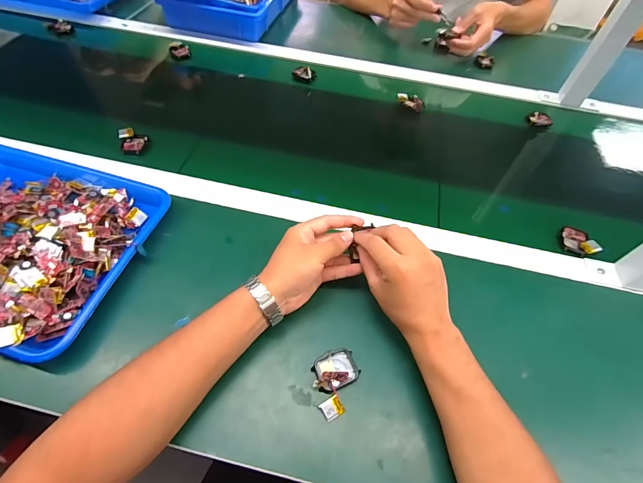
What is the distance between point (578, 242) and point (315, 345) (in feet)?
1.338

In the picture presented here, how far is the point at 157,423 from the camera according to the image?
301 mm

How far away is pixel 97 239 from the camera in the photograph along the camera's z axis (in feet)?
1.388

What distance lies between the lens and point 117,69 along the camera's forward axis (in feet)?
3.304

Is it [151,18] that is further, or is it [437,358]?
[151,18]

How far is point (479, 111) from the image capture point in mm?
1100

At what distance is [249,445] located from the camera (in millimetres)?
342

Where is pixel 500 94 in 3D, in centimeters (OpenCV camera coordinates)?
(39.0, -32.1, 75.8)

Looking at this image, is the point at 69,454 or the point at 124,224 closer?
the point at 69,454

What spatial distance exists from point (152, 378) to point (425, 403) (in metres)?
0.271

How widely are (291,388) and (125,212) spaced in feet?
1.029

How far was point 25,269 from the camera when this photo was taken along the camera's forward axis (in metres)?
0.377

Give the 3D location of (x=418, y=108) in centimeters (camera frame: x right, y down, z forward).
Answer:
(18.6, -25.5, 66.6)

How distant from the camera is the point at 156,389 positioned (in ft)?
0.992

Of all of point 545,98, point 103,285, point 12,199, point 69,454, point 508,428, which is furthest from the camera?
point 545,98

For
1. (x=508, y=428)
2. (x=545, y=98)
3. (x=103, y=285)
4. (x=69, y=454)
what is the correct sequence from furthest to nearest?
(x=545, y=98) → (x=103, y=285) → (x=508, y=428) → (x=69, y=454)

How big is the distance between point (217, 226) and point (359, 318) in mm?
226

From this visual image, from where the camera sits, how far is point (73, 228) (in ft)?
1.349

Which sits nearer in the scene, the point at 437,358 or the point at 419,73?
the point at 437,358

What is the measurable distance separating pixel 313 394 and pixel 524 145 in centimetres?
78.4

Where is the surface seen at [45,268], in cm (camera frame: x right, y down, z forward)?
(-30.2, 2.9, 37.9)

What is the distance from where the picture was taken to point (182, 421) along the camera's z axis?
32.7 cm

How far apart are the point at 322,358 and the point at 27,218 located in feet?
1.325
